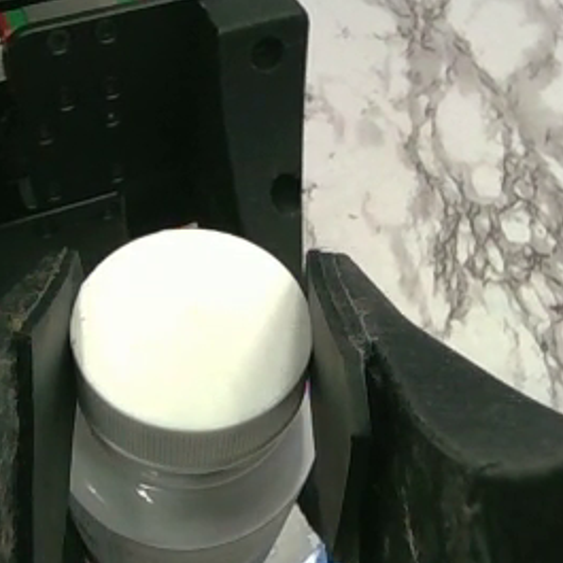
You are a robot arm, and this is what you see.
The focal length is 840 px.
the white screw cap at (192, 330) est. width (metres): 0.036
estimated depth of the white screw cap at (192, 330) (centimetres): 13.0
